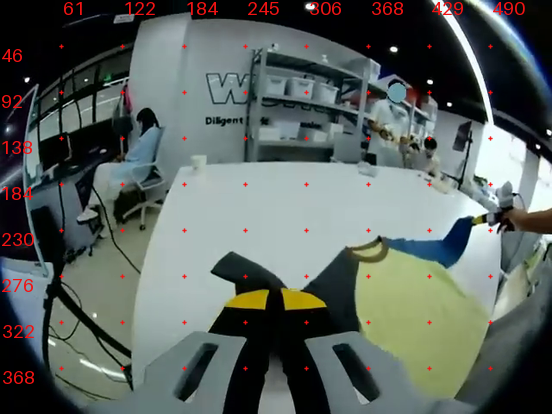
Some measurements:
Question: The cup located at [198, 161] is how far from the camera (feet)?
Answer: 2.4 ft

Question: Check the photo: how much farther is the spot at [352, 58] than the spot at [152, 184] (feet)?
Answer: 2.9 ft

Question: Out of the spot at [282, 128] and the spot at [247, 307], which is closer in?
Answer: the spot at [247, 307]

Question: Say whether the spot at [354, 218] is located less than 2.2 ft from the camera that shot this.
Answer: yes

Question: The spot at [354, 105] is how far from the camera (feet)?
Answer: 7.9 ft

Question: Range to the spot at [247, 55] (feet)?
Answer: 6.2 ft

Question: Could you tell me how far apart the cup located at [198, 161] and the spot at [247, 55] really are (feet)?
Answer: 7.3 ft

